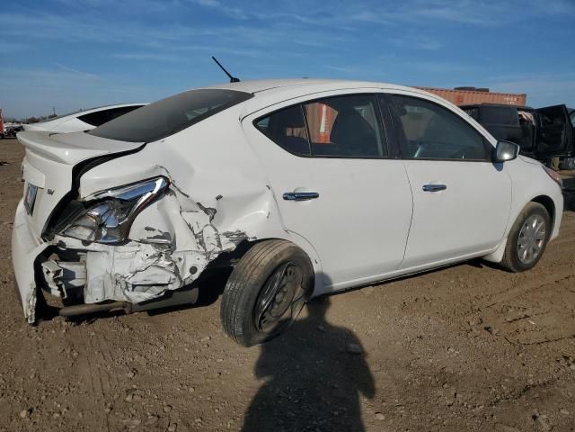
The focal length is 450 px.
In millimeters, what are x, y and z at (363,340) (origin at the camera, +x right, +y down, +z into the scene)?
(516, 846, 3035)

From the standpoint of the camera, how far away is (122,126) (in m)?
2.98

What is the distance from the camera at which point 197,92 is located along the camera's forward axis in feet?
10.9

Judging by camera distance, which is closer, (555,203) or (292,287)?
(292,287)

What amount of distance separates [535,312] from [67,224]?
3406mm

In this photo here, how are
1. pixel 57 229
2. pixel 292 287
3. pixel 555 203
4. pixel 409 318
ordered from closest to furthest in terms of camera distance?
pixel 57 229 → pixel 292 287 → pixel 409 318 → pixel 555 203

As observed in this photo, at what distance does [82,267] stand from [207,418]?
3.26ft

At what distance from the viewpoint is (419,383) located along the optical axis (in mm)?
2580

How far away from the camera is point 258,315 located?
2674 mm

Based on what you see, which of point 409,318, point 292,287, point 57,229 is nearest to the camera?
point 57,229

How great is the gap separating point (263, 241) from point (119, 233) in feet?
2.74

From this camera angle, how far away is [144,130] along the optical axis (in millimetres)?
2711

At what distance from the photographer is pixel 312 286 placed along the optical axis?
2.92m

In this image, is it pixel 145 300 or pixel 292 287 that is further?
pixel 292 287

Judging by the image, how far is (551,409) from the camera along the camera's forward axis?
7.82 feet

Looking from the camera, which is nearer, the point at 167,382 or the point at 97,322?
the point at 167,382

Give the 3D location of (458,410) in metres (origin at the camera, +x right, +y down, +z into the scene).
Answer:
(0.90, 1.02, 2.35)

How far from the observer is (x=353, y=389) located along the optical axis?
2504 millimetres

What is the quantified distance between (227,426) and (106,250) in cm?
106

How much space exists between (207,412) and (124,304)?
73cm

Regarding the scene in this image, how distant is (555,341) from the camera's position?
10.2 feet

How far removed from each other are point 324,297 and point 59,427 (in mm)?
2042

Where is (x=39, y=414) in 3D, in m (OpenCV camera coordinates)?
(-1.22, 0.98, 2.20)
